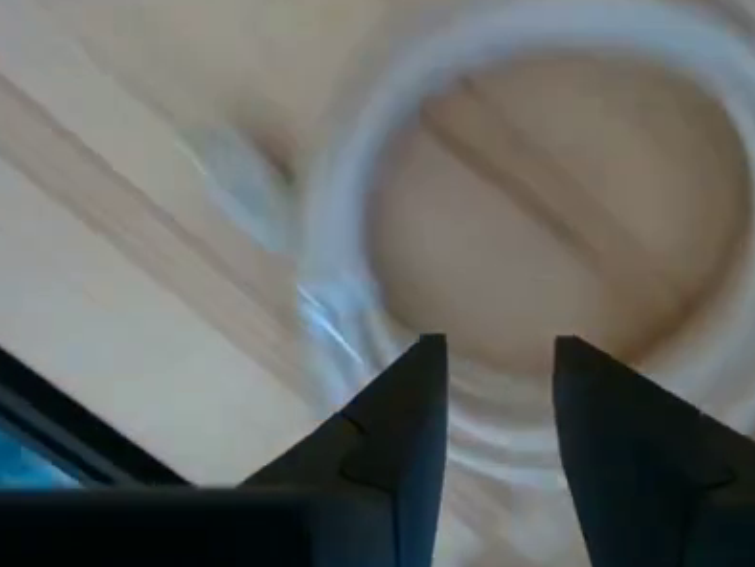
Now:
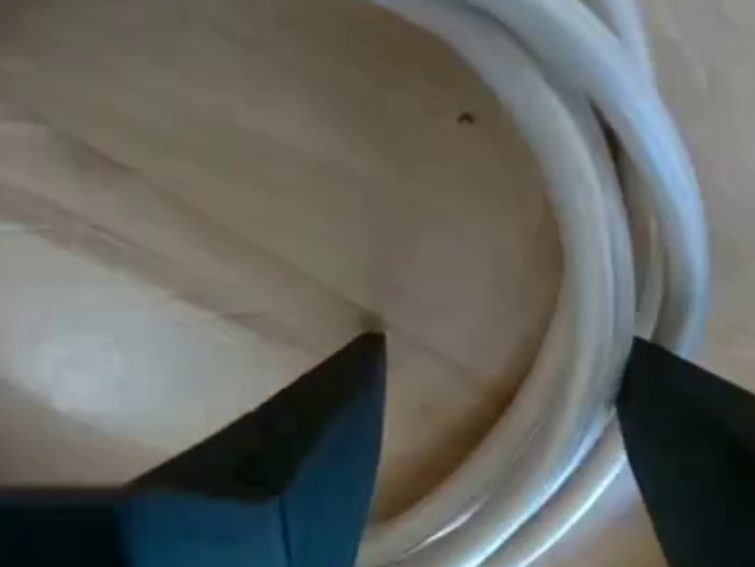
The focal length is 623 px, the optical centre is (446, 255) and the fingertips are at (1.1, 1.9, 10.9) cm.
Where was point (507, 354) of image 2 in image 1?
[702, 273]
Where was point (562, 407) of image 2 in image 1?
[722, 332]
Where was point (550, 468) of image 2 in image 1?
[705, 366]
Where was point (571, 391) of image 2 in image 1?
[731, 322]
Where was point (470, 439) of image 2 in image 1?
[658, 335]
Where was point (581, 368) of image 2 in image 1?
[742, 306]
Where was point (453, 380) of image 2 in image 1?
[664, 285]
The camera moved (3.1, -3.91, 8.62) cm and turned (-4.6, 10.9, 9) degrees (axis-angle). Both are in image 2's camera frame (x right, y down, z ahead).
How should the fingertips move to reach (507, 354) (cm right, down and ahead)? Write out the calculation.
In image 1: (702, 273)
Lens distortion: small
With the camera's turn undone = (702, 273) rotated by (4.6, -10.9, -9) degrees = (569, 194)
Parallax in y = 194 - 354 = -160 px
Pixels from centre = 194 - 255 = -61 px
Depth = (focal length * move down - pixels from centre * move ahead) / parallax = (623 * (-3.91) - (-61) * 8.62) / (-160) = (-2435.93 - (-525.82)) / (-160) = -1910.11 / (-160) = 11.9 cm
Right of the camera = (x - centre x) * depth / focal length = (507 - 446) * 11.9 / 623 = 1.2 cm
Down from the camera = (y - centre y) * depth / focal length = (354 - 255) * 11.9 / 623 = 1.9 cm
Offset = (right, down, depth) - fingertips = (1.2, 1.9, 11.9) - (1.1, 1.9, 10.9) = (0.1, 0.0, 1.0) cm
Between the fingers? maybe
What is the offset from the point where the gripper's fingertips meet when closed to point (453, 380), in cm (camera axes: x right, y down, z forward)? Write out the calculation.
In image 1: (664, 285)
Lens distortion: small
With the camera's turn undone = (664, 285) rotated by (4.6, -10.9, -9) degrees = (536, 211)
Parallax in y = 211 - 380 = -169 px
Pixels from centre = 211 - 255 = -44 px
Depth = (focal length * move down - pixels from centre * move ahead) / parallax = (623 * (-3.91) - (-44) * 8.62) / (-169) = (-2435.93 - (-379.28)) / (-169) = -2056.65 / (-169) = 12.2 cm
Right of the camera = (x - centre x) * depth / focal length = (453 - 446) * 12.2 / 623 = 0.1 cm
Down from the camera = (y - centre y) * depth / focal length = (380 - 255) * 12.2 / 623 = 2.4 cm
Offset = (right, down, depth) - fingertips = (0.1, 2.4, 12.2) - (1.1, 1.9, 10.9) = (-1.0, 0.5, 1.3) cm
Between the fingers? maybe
